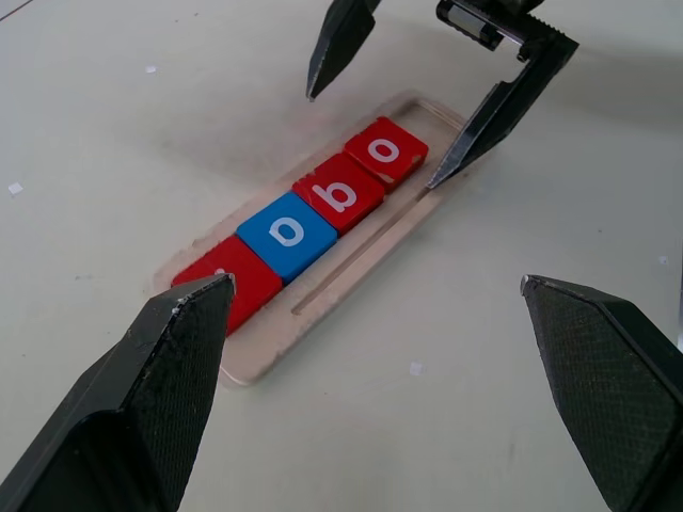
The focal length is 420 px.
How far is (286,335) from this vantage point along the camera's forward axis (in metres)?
0.160

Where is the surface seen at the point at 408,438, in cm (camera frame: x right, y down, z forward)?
(2.3, 6.4, 14.7)

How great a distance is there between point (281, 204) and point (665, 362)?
14.8 cm

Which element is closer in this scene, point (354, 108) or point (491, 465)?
point (491, 465)

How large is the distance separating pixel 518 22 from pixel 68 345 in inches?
8.76

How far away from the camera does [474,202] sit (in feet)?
0.659

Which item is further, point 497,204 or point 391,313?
point 497,204

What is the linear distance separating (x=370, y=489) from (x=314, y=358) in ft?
0.157

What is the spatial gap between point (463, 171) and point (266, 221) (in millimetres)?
101

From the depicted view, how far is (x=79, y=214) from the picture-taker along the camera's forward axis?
0.186 m

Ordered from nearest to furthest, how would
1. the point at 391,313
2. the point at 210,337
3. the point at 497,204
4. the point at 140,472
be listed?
the point at 140,472 → the point at 210,337 → the point at 391,313 → the point at 497,204

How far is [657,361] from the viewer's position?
0.062 meters

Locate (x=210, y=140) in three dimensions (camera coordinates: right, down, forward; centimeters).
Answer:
(-6.6, -5.8, 21.1)

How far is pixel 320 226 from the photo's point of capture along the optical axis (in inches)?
7.08

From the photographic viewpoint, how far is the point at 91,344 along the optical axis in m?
0.159

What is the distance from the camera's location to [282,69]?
0.785 ft

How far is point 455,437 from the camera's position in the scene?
0.148m

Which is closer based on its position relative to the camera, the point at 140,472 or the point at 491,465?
the point at 140,472

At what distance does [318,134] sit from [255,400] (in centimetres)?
13.3

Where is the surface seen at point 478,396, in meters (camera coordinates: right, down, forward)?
(0.051, 0.052, 0.156)

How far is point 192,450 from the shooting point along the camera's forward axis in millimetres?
76

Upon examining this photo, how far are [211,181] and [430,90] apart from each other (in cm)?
13.2

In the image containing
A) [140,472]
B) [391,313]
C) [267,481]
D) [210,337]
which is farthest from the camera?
[391,313]
